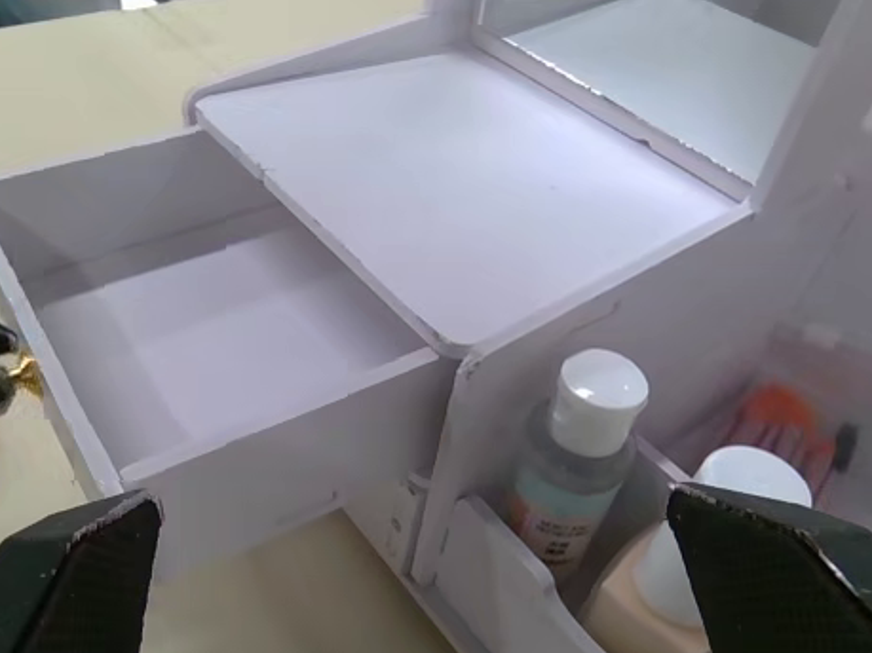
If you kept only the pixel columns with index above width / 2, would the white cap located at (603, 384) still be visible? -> yes
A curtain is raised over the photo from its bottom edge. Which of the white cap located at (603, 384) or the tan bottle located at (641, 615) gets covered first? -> the tan bottle
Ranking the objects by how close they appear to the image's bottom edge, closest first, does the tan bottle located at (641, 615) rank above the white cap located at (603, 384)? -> yes
